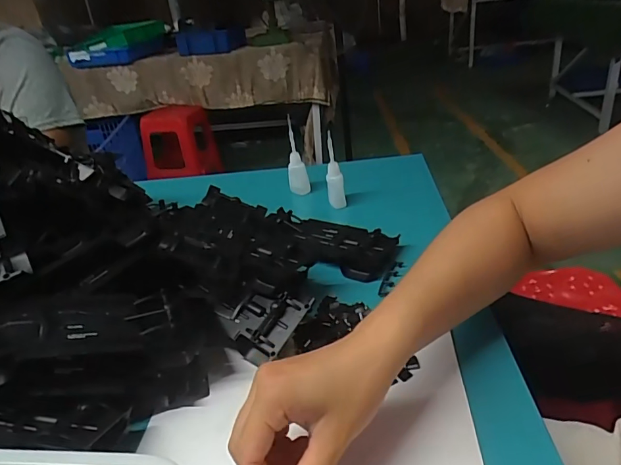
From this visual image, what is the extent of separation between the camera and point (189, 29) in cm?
237.7

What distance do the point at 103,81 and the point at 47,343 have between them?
2.48 m

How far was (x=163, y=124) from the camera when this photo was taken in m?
2.52

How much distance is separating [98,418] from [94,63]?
8.049 ft

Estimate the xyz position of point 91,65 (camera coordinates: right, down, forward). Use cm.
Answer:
(-116.3, -88.8, 237.1)

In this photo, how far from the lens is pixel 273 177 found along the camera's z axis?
2.595 ft

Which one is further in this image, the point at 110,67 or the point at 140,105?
the point at 140,105

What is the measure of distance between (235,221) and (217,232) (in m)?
0.04

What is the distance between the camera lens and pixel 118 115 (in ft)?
8.52

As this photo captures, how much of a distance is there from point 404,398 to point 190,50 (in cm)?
248.6

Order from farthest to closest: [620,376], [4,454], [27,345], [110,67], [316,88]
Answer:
[316,88]
[110,67]
[620,376]
[27,345]
[4,454]

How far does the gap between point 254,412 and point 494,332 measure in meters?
0.23

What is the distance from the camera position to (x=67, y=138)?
0.88 m

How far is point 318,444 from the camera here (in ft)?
0.86

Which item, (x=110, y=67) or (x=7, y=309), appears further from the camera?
(x=110, y=67)

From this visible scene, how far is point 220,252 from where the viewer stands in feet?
1.35

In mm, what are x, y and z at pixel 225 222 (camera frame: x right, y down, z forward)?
(-91, -10, 482)

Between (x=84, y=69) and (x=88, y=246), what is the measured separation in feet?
7.73

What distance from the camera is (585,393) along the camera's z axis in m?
0.58

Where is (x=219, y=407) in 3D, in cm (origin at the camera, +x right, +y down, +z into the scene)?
(-7.5, 14.5, 37.2)

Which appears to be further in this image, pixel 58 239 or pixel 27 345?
pixel 58 239

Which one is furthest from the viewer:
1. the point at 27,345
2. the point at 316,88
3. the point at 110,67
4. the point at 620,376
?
the point at 316,88

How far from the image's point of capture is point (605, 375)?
1.921ft
